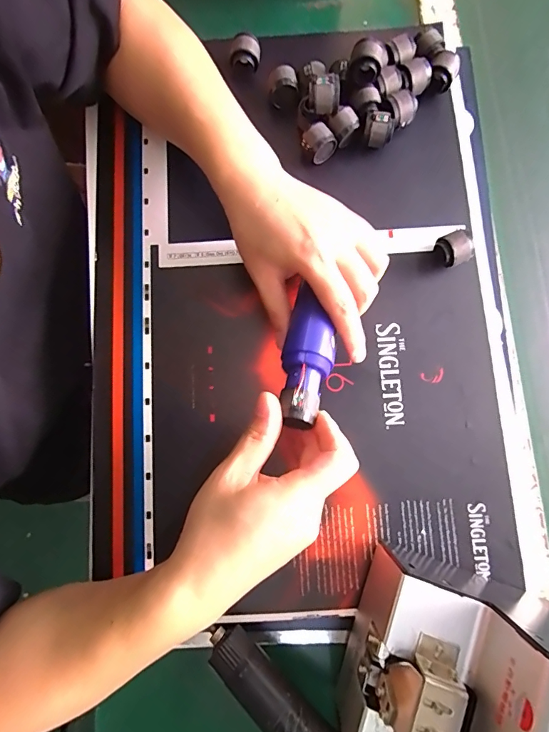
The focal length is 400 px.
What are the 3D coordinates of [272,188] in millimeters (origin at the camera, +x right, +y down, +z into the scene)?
(-1, -133, 298)

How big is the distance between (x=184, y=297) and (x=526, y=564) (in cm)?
37.2

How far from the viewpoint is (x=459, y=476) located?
0.34 m

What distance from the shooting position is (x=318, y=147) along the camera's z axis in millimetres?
372

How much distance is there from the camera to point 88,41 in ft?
1.01

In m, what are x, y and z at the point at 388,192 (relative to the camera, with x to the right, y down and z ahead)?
(0.115, -0.173, 0.399)

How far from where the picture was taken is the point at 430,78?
384 mm

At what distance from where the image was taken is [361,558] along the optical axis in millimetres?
336

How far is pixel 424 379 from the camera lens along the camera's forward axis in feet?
1.17

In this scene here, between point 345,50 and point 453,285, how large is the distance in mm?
274

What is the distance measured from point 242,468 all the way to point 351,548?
5.66 inches

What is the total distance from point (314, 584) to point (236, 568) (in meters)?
0.12

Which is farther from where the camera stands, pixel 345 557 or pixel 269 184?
pixel 345 557

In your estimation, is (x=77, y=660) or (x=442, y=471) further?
(x=442, y=471)

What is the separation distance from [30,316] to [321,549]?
342 millimetres

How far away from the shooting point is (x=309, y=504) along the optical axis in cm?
24.6

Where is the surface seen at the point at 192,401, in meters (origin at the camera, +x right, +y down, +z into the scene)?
(-0.074, 0.032, 0.359)

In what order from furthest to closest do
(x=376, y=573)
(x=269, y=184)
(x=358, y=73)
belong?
(x=358, y=73)
(x=376, y=573)
(x=269, y=184)

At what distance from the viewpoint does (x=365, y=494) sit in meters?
0.34

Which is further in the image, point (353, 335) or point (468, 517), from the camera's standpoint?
point (468, 517)

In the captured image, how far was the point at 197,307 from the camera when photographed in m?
0.37

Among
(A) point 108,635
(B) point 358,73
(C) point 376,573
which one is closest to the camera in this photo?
(A) point 108,635

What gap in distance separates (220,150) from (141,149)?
139mm
